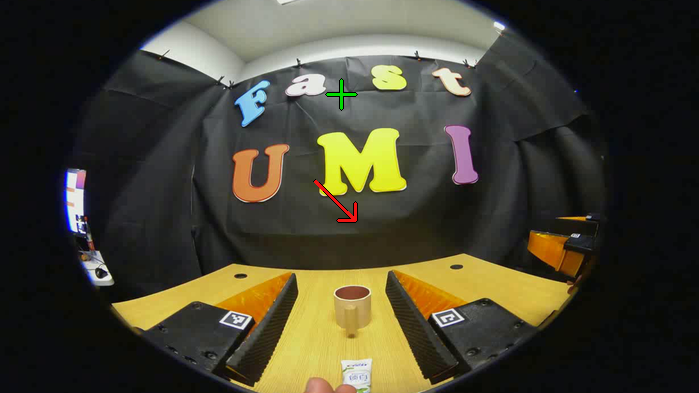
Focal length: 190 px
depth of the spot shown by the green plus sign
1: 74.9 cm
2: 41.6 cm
1
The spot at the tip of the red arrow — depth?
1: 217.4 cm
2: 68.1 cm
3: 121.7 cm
2
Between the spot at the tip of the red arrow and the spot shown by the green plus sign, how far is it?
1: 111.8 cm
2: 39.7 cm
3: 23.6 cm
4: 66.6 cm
4
